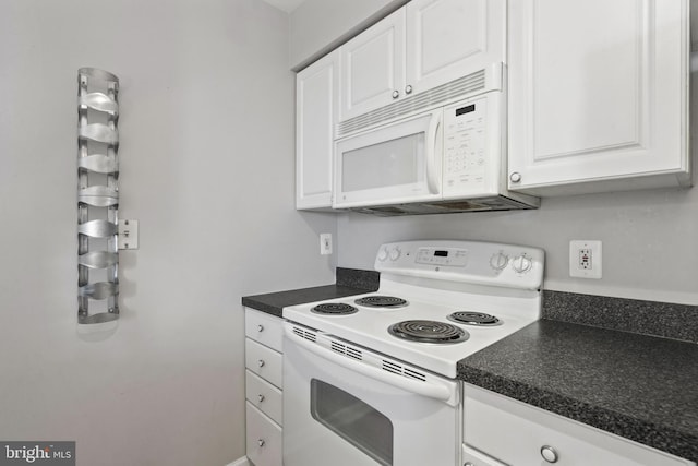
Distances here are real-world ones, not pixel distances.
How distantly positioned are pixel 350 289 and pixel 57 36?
175 cm

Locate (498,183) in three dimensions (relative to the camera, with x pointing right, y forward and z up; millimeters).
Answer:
(505, 1119, 165)

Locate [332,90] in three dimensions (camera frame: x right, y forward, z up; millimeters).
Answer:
(-89, 1743, 749)

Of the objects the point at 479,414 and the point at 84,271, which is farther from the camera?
the point at 84,271

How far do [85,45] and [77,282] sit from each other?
3.11ft

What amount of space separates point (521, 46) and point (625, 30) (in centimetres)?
27

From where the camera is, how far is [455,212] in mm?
1629

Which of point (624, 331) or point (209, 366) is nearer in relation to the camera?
point (624, 331)

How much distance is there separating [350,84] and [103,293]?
1.41 meters

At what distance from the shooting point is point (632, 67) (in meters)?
0.90

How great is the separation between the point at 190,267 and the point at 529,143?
1.52 m

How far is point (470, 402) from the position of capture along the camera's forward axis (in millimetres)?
865

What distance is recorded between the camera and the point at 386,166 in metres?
1.44

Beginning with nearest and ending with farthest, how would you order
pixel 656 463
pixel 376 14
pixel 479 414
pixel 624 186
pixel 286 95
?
pixel 656 463 → pixel 479 414 → pixel 624 186 → pixel 376 14 → pixel 286 95

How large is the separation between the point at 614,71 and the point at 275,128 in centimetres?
154

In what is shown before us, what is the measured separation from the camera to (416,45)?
137cm

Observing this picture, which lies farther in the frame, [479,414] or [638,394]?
[479,414]

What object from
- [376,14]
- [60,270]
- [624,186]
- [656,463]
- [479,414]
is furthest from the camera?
[376,14]

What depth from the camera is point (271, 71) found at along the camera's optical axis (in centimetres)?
190

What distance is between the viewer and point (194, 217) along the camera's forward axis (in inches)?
63.4

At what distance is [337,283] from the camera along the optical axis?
2201 millimetres

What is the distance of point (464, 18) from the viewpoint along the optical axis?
1217 mm

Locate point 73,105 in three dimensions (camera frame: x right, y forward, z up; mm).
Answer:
(-1083, 1308, 502)
